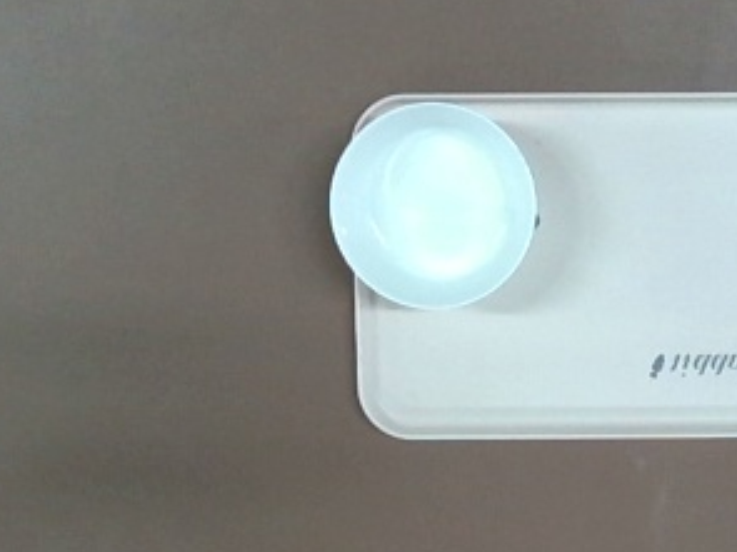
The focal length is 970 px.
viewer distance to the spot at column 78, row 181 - 25 in
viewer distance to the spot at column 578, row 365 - 24 in
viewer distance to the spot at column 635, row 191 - 23 in
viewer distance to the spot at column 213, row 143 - 25 in
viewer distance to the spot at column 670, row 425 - 24 in
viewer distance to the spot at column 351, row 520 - 26 in
